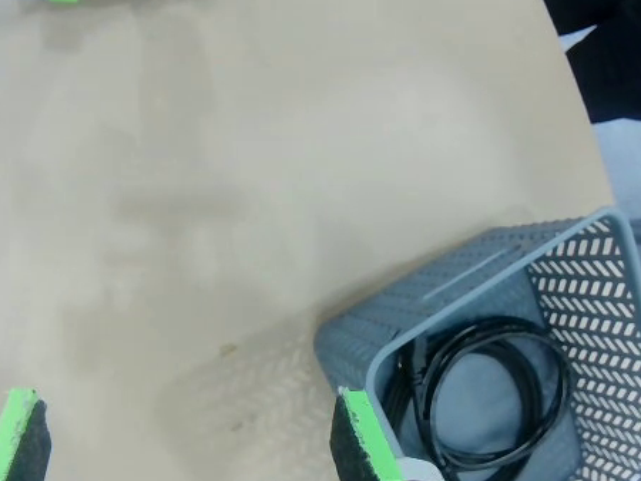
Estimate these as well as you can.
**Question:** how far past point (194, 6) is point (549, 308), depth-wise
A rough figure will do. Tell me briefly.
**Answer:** About 9 centimeters further away.

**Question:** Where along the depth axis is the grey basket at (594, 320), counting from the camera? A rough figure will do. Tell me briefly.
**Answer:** About 39 centimeters from the camera.

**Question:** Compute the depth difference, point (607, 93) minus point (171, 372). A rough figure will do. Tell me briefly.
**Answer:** Roughly 37 centimeters.

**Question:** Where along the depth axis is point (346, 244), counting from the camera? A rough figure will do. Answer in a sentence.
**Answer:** That's 38 centimeters.

